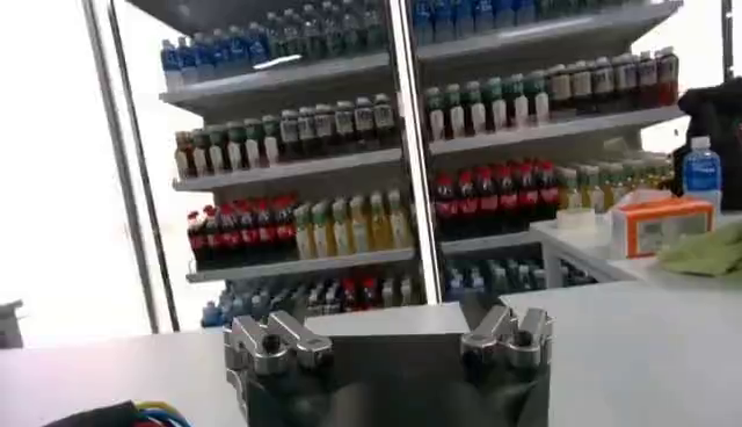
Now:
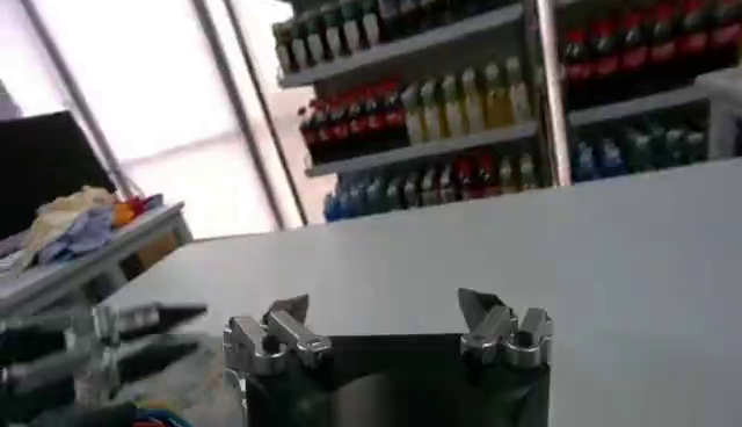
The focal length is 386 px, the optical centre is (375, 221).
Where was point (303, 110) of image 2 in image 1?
[194, 214]
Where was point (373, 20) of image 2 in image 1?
[274, 142]
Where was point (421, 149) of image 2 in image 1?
[309, 263]
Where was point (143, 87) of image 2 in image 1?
[21, 170]
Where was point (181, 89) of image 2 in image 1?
[68, 178]
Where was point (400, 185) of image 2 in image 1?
[286, 297]
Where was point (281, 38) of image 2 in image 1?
[183, 145]
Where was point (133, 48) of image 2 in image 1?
[21, 130]
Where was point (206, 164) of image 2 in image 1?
[79, 259]
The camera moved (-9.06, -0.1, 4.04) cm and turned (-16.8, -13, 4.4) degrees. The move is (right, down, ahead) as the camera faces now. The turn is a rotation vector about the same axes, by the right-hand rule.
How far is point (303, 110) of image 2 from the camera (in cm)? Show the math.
Match in image 1: (194, 214)
Lens distortion: small
With the camera's turn undone = (194, 214) rotated by (16.8, 13, -4.4) degrees = (283, 112)
Disparity in x = 283 − 303 = -20 px
Pixels from centre = 283 − 375 = -92 px
Depth = (focal length × move right − pixels from centre × move ahead) ÷ disparity = (386 × (-9.06) − (-92) × 4.04) ÷ (-20) = (-3497.16 − (-371.68)) ÷ (-20) = -3125.48 ÷ (-20) = 156.3 cm
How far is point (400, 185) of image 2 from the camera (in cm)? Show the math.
Match in image 1: (286, 297)
Lens distortion: small
With the camera's turn undone = (286, 297) rotated by (16.8, 13, -4.4) degrees = (378, 185)
Disparity in x = 378 − 400 = -22 px
Pixels from centre = 378 − 375 = 3 px
Depth = (focal length × move right − pixels from centre × move ahead) ÷ disparity = (386 × (-9.06) − 3 × 4.04) ÷ (-22) = (-3497.16 − 12.12) ÷ (-22) = -3509.28 ÷ (-22) = 159.5 cm
